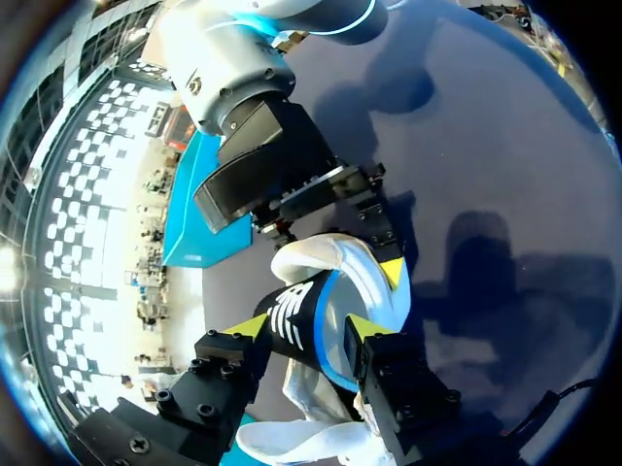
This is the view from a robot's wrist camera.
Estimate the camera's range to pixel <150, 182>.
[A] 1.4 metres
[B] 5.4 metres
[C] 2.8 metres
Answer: B
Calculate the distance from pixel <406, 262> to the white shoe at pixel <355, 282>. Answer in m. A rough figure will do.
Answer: 0.1 metres
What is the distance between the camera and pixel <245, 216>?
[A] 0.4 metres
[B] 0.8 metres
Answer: A
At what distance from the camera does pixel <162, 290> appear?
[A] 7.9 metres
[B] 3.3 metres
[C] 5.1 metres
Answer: C
